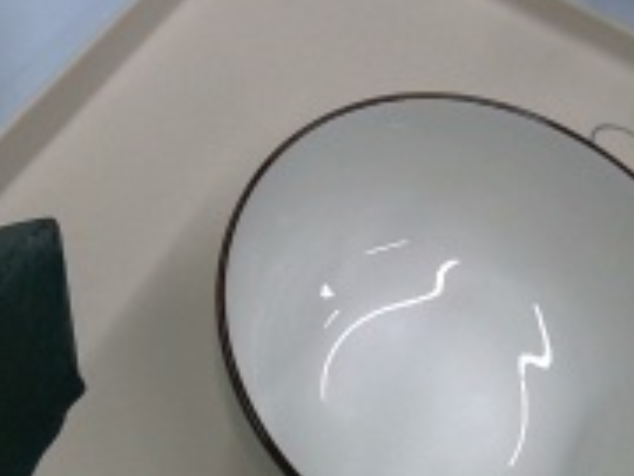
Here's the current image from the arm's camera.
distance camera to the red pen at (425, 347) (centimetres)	not visible
the bowl at (477, 336) camera depth (centimetres)	20.6
camera range to the spot at (5, 37) (centimetres)	25.5
